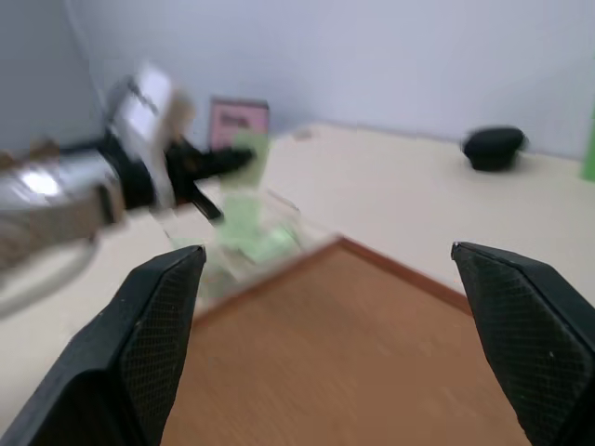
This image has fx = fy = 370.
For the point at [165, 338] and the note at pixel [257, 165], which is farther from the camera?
That's the note at pixel [257, 165].
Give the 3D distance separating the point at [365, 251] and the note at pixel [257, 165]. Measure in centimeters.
The distance is about 15.8cm.
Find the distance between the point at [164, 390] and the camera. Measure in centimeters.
7.1cm, roughly.
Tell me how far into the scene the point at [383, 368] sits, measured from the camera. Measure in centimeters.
28.2cm, roughly.
